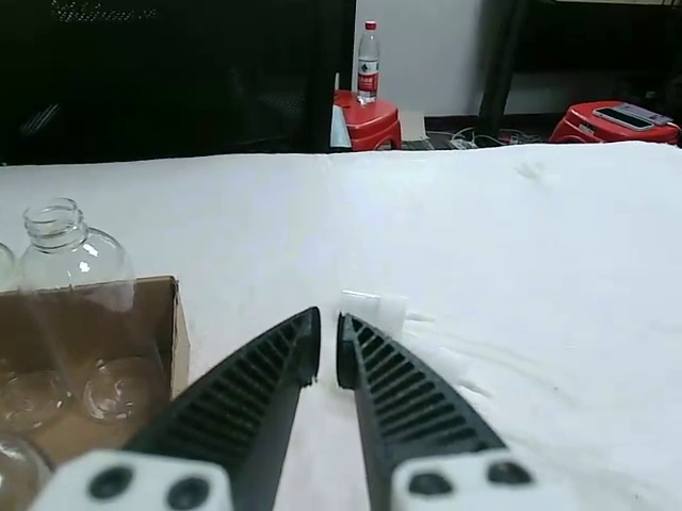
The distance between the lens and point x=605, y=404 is 10.6 inches.
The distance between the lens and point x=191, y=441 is 3.4 inches.
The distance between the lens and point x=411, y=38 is 79.3 inches.
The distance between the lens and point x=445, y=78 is 84.0 inches.
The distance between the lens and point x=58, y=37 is 21.0 inches.
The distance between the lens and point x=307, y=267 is 13.9 inches.
